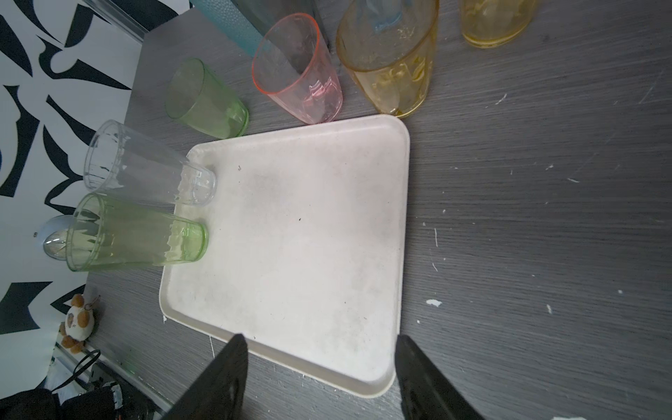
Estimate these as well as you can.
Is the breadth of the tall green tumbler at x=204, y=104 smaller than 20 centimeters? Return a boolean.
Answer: True
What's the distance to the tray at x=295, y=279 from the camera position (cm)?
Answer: 28.9 centimeters.
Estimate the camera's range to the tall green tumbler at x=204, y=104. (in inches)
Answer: 12.1 inches.
